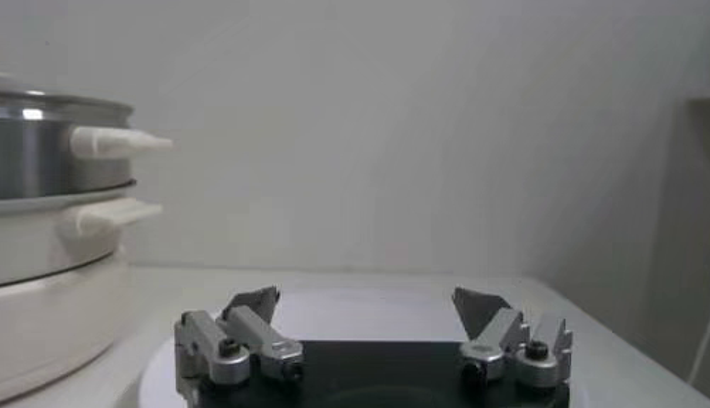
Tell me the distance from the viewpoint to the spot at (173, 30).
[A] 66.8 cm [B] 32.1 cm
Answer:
A
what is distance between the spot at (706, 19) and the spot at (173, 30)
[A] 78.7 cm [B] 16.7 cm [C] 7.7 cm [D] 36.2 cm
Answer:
A
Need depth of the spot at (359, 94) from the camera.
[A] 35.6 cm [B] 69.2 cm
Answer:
B
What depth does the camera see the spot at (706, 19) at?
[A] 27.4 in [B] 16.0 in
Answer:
A
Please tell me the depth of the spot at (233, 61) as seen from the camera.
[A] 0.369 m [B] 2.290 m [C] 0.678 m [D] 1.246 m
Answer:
C
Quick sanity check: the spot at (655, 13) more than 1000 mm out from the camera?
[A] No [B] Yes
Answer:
A
